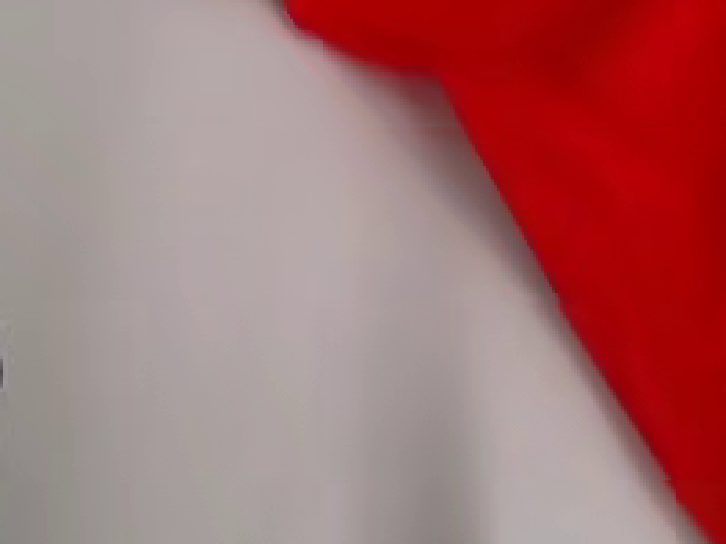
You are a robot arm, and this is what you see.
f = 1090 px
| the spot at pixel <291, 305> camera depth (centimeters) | 17.4 |
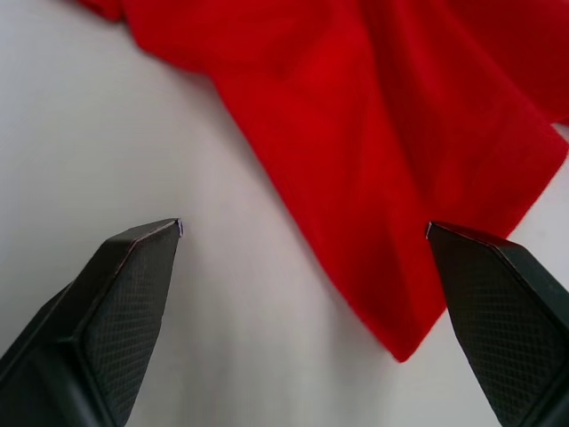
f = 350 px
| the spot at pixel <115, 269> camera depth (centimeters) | 6.4 |
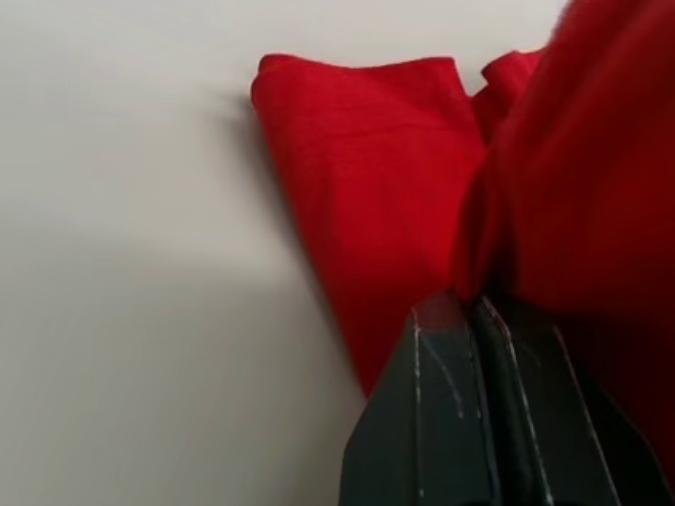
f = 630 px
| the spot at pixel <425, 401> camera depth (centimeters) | 6.2 |
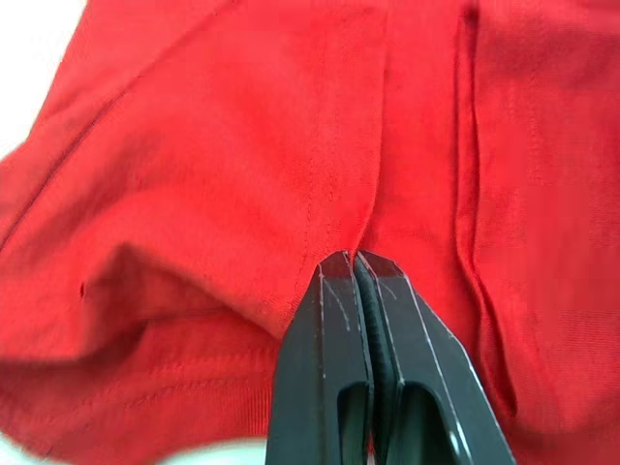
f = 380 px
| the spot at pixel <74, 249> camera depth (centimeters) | 10.9 |
